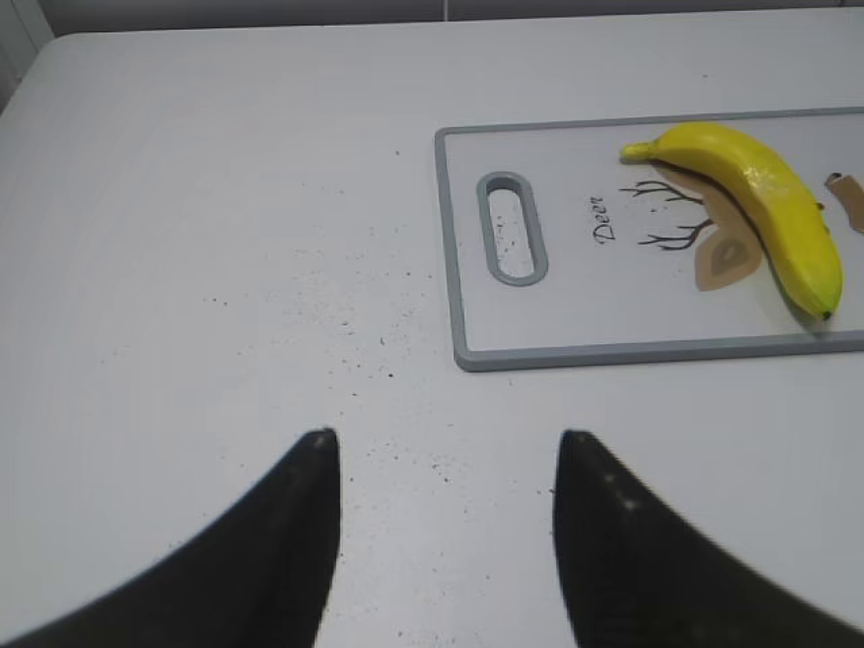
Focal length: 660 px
Question: how far is the cutting board near 571,262 away from the gripper tips
Answer: 32.5 cm

Question: Determine whether the banana near 736,161 is within 30 cm of the end-effector fingertips. Write 1 for yes and 0 for no.
Answer: 0

